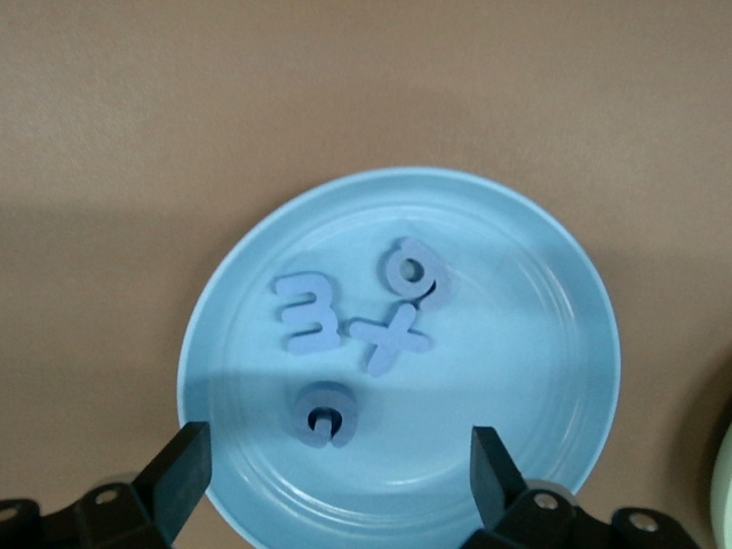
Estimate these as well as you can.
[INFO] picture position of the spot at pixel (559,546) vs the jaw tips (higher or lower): lower
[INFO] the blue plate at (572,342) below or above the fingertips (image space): above
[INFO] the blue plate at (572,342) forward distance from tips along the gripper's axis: 4.9 centimeters
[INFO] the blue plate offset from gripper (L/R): right 10.7 centimeters
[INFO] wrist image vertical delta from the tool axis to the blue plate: up 2.8 centimeters
